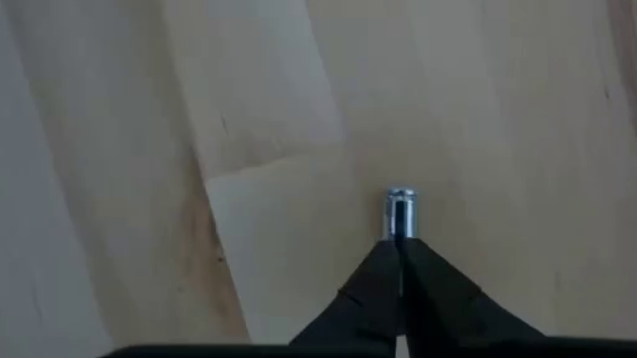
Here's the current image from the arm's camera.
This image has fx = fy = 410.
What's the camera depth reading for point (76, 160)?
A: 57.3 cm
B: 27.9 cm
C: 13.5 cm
C
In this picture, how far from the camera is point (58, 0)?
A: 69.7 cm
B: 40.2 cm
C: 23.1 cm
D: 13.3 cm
D
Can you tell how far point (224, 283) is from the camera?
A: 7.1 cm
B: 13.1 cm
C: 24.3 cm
B
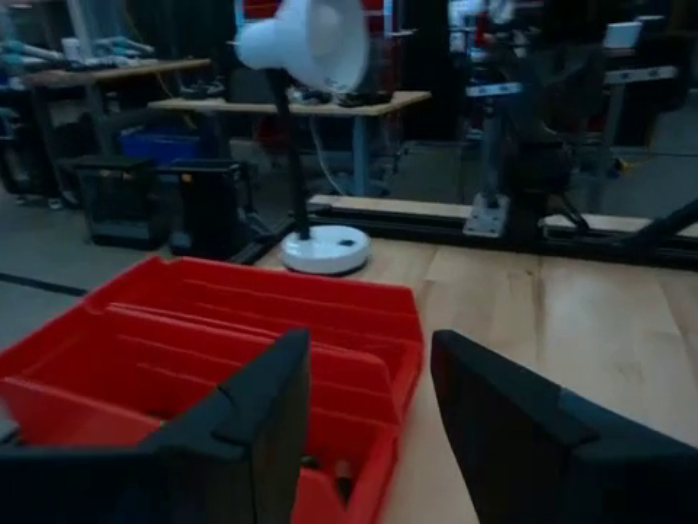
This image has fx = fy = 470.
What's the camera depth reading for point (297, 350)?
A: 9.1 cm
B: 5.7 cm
A
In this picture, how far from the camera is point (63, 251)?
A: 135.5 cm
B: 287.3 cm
B
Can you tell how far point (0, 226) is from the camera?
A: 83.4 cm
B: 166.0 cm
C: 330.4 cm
C
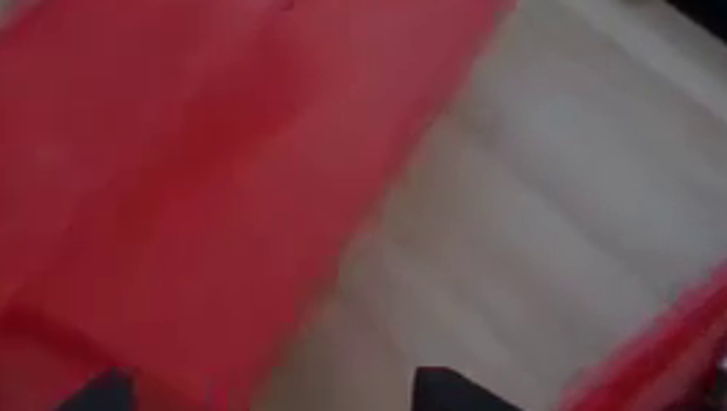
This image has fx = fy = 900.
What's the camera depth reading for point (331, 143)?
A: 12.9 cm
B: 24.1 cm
B
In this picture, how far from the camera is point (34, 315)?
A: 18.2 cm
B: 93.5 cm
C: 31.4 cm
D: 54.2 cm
A
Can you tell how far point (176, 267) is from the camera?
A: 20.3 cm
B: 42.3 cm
A
